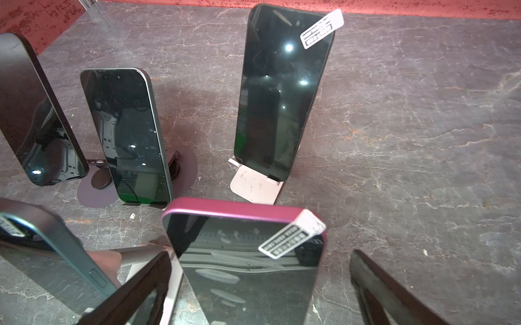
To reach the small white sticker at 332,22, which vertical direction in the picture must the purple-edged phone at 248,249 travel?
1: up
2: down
1: up
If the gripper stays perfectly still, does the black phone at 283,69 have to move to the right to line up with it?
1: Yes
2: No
2: No
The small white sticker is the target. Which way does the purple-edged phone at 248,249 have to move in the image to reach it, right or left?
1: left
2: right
2: right
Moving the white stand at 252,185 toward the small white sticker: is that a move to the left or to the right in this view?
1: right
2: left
1: right
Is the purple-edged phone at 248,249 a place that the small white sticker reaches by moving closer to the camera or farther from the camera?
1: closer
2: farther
1: closer
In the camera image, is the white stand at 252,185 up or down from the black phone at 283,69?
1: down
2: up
1: down
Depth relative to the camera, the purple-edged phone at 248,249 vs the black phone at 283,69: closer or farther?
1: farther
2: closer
2: closer
